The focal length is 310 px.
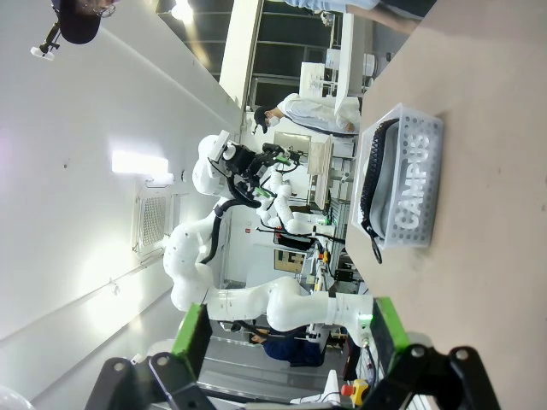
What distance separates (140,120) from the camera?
268.8 centimetres

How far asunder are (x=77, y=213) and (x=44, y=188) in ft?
1.30

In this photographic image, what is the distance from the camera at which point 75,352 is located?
1.88 m

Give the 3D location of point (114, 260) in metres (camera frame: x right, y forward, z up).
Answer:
(-1.431, 2.501, -0.439)

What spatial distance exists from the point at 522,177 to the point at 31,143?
85.17 inches

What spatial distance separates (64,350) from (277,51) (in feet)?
19.66

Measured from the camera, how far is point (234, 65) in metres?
5.55

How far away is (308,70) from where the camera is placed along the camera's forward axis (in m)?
4.64

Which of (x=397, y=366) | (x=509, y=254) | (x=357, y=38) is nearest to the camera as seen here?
(x=397, y=366)

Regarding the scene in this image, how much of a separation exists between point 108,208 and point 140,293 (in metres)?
1.06

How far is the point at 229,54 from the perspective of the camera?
5.51 m

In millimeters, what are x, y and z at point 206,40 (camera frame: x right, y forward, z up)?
(-1374, 5496, 3458)

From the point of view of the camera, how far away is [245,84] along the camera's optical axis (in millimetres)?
5654

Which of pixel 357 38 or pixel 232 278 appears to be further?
pixel 232 278

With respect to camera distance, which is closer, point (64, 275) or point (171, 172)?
point (64, 275)

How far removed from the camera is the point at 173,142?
348.4cm

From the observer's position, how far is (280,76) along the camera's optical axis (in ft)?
19.07

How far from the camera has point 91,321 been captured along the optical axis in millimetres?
2127

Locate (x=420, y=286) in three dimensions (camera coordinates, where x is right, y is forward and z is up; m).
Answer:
(0.228, 0.436, -0.118)

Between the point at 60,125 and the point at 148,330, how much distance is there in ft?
7.87

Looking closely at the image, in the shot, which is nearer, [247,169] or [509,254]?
[509,254]

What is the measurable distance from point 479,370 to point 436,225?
357 mm

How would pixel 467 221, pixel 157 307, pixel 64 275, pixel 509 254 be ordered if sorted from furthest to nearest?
pixel 157 307 > pixel 64 275 > pixel 467 221 > pixel 509 254
